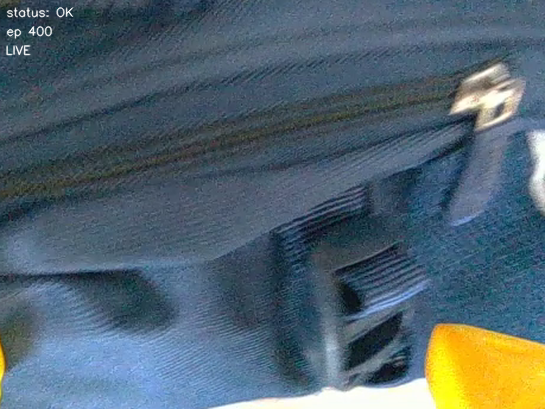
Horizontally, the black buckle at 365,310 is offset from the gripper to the right.
